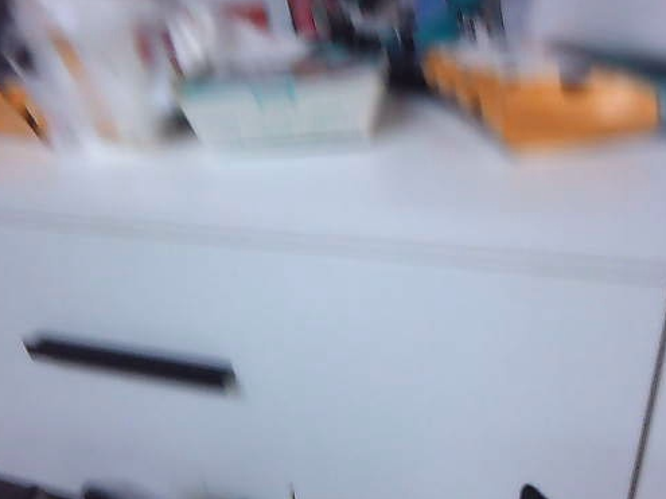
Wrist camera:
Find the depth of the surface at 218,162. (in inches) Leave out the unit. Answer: 15.5
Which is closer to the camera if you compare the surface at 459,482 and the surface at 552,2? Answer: surface at 459,482
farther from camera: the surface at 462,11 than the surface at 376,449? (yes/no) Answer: Yes
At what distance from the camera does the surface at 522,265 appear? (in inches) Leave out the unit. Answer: 10.8
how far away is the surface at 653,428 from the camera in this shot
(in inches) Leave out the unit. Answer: 11.3
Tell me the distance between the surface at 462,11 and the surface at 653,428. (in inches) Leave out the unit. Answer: 16.4
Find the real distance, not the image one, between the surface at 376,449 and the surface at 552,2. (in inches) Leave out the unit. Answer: 13.6
